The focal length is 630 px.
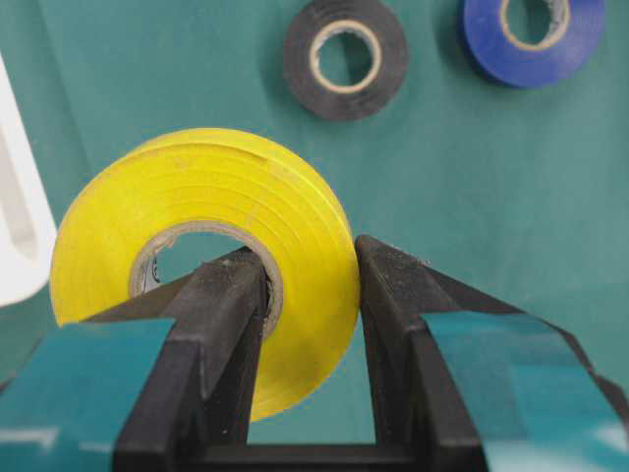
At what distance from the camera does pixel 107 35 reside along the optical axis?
344 millimetres

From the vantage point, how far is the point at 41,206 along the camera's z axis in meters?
0.315

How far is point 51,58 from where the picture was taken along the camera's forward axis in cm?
34.6

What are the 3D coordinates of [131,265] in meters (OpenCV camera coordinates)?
(-0.039, 0.008, 0.139)

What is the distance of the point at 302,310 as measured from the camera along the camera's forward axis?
0.146m

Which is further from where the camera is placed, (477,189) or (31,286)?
(477,189)

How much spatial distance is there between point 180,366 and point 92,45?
1.005 feet

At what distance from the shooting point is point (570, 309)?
374 mm

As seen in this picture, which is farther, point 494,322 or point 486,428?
point 494,322

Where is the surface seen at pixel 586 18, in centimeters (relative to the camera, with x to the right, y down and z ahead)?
(15.0, -11.4, 33.2)

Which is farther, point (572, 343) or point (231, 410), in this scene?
point (231, 410)

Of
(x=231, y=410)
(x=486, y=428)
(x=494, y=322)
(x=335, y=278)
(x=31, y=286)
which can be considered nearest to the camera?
(x=486, y=428)

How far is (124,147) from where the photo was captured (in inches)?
13.91

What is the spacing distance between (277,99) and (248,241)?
0.225 meters

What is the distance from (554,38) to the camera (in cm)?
33.4

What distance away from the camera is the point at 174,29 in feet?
1.130

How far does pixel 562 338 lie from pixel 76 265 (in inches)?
3.99

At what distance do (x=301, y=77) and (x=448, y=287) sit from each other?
0.775ft

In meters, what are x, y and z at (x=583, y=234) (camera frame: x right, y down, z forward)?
(0.163, 0.002, 0.367)

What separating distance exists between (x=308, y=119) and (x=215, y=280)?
24.3 centimetres

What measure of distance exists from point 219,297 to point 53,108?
283 mm

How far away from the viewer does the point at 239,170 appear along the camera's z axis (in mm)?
133

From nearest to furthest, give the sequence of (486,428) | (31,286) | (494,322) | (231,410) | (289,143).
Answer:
(486,428) < (494,322) < (231,410) < (31,286) < (289,143)
